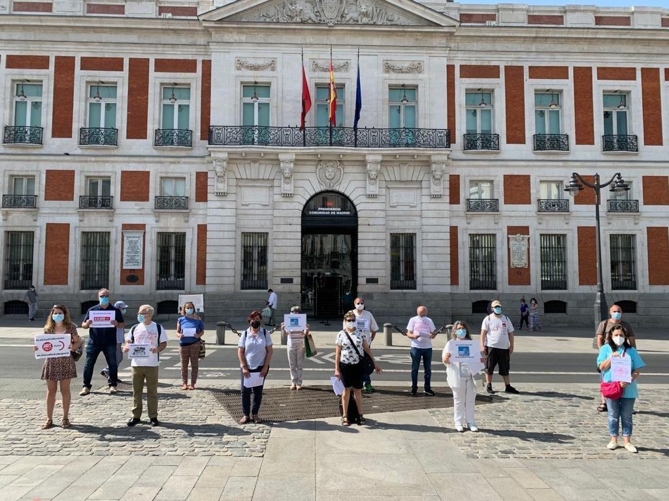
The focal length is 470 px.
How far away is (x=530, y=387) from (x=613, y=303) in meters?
16.8

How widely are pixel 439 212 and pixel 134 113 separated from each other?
16439 mm

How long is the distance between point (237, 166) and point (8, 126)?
11836mm

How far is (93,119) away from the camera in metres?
24.5

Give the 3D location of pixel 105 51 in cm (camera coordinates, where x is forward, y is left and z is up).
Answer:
(2436, 1179, 1024)

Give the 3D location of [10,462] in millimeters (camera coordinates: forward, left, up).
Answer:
(5883, 4024, -2644)

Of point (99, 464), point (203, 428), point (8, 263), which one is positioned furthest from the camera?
point (8, 263)

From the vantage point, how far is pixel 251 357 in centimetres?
775

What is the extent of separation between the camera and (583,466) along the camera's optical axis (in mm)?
5938

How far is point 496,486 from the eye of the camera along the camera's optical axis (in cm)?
534

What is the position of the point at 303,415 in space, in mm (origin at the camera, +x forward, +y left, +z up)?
(8094, 531, -2833)

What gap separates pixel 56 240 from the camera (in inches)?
931

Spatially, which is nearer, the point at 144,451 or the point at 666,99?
the point at 144,451

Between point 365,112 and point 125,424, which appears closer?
point 125,424

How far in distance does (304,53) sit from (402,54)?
507 cm

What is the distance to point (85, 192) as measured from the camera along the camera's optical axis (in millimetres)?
24125

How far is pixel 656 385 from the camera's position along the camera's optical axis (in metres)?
11.1

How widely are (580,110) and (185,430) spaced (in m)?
25.6

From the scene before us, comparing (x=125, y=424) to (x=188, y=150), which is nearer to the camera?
(x=125, y=424)

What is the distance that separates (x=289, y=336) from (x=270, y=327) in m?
11.0

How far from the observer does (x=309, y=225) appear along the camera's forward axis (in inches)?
957

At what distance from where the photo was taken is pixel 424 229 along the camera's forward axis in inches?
953

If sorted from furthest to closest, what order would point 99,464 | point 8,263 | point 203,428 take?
1. point 8,263
2. point 203,428
3. point 99,464
